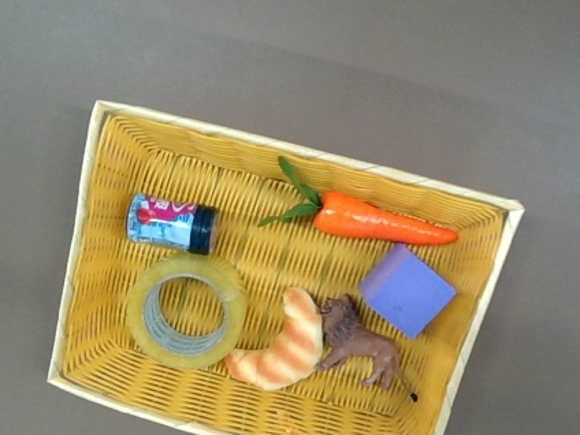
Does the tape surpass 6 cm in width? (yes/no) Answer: Yes
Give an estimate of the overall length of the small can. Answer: The span of the small can along its longest direction is 8.3 cm.
